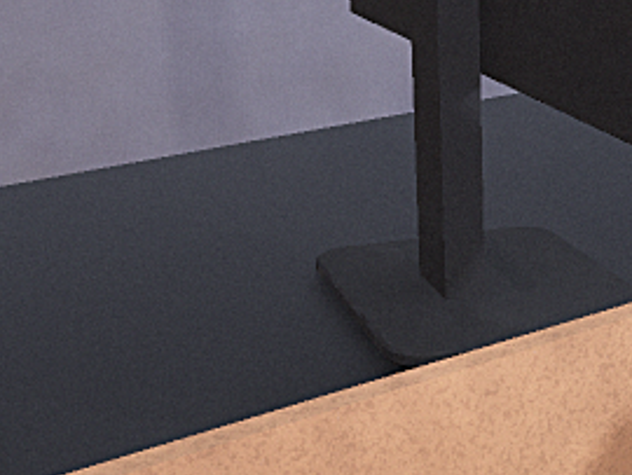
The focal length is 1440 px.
Give me the range from the camera to the spot at [420, 80].
A. 85.9 centimetres
B. 172.9 centimetres
C. 42.7 centimetres
D. 347.9 centimetres
Answer: A
The spot at [509, 242] and the spot at [246, 171]: which of them is farther from the lens?
A. the spot at [509, 242]
B. the spot at [246, 171]
Answer: B
Need depth of the spot at [607, 363] from the camera.
A. 199.7 centimetres
B. 124.7 centimetres
C. 77.8 centimetres
D. 48.5 centimetres
Answer: D
what is distance of the spot at [497, 354] to the camera
A. 27.9 centimetres
B. 46.1 centimetres
Answer: B
Report the point-to-point distance between the spot at [509, 242] and the spot at [246, 171].
A. 34.6 centimetres
B. 133.1 centimetres
C. 67.8 centimetres
Answer: A
